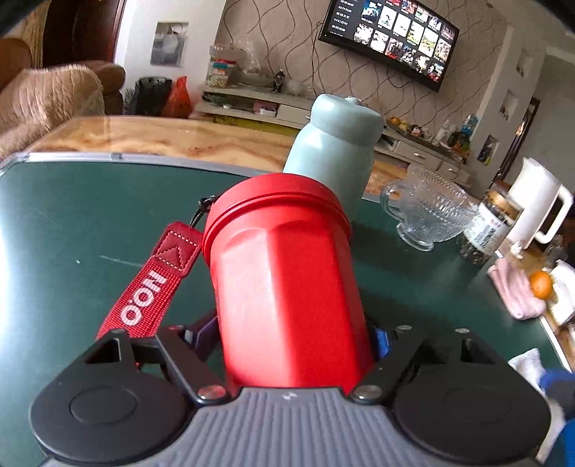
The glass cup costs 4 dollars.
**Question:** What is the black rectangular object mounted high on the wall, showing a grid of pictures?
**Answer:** A screen or TV

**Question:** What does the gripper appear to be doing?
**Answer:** Holding or grasping a red object

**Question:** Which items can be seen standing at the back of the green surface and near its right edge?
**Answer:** Pale blue-green container, glass cup, jar, white jug

**Question:** How distant is the spot at pixel (291, 106) from the red container at (288, 298)? Round it. Tell me briefly.
**Answer:** ~175 centimeters

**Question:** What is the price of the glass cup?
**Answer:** 4 dollars

